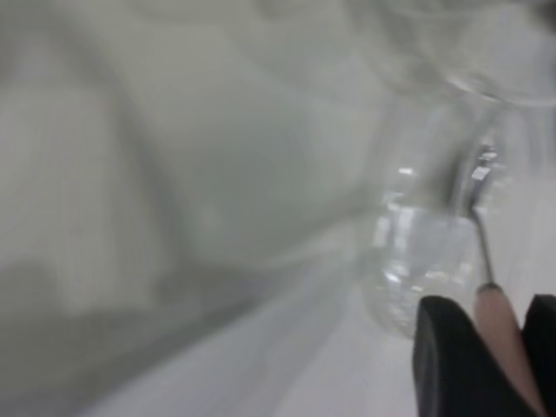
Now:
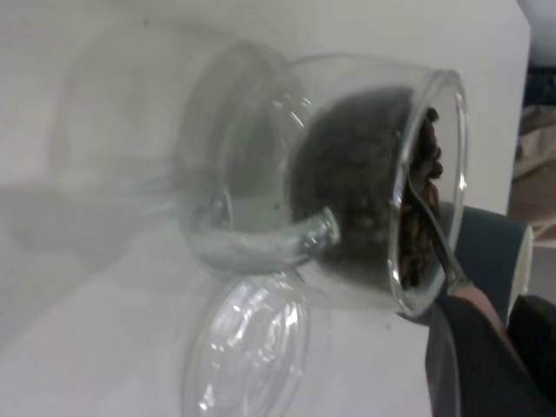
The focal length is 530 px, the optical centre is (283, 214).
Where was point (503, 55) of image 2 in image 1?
out of view
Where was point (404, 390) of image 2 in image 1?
out of view
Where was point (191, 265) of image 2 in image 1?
[358, 70]
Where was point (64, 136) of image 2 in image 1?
out of view
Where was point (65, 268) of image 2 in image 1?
[200, 49]
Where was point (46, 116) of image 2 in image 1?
out of view
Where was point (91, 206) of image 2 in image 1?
out of view
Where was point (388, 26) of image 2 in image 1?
out of view
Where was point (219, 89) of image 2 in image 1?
out of view
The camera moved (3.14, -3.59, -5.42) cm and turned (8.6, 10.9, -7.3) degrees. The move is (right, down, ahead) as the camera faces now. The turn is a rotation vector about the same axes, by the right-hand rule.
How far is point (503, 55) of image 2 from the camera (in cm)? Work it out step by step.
Same point in image 1: out of view, so can't triangulate
Depth ≈ 64.2 cm
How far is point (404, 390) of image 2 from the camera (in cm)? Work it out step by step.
Same point in image 1: out of view, so can't triangulate
Depth ≈ 49.0 cm
